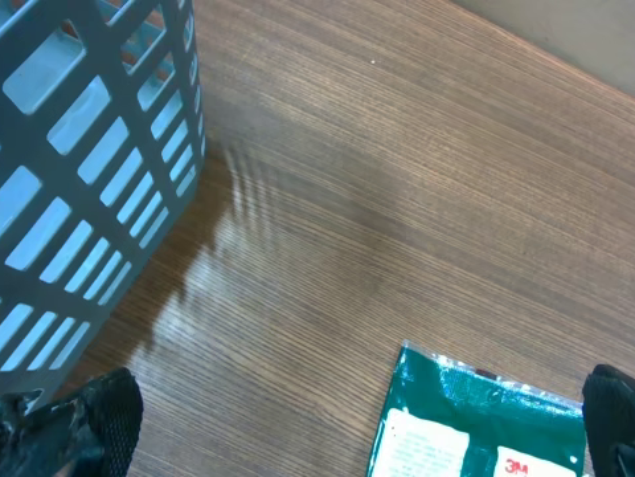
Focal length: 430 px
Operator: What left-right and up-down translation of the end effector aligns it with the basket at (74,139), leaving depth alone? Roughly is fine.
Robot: Left: 98 mm / up: 39 mm
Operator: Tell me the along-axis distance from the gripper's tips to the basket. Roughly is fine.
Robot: About 74 mm
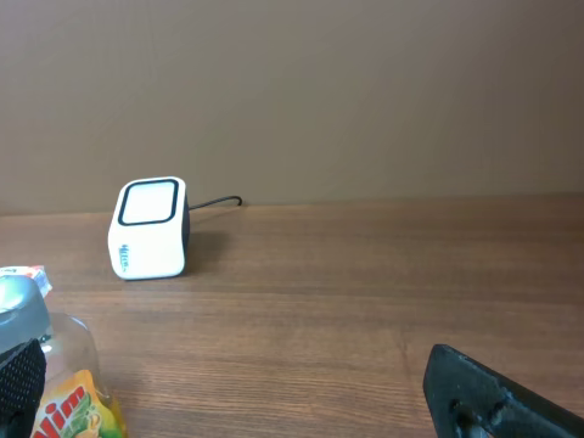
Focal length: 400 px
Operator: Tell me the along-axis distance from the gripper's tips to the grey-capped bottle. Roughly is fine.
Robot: About 67 mm
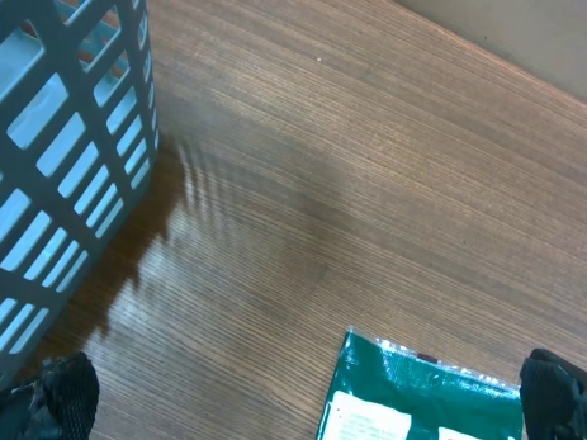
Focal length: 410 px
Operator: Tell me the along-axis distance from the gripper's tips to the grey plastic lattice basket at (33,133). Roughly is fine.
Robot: About 73 mm
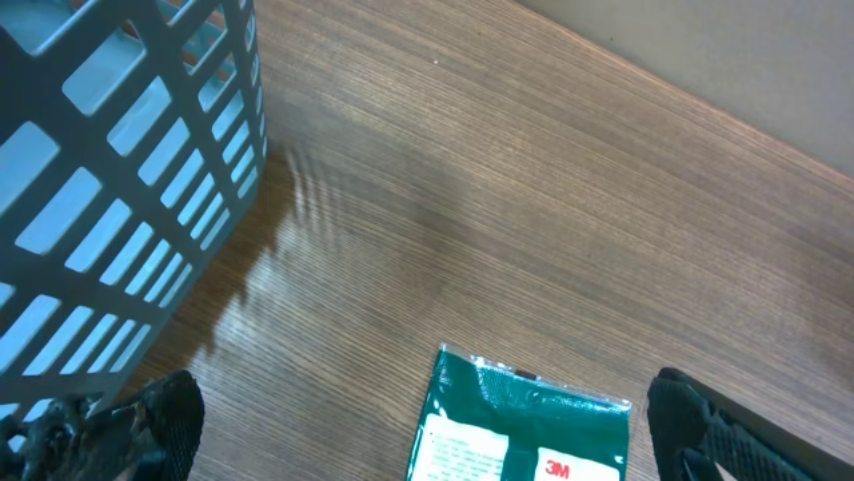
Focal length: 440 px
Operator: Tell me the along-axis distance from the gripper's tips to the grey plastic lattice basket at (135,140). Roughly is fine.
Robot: About 73 mm
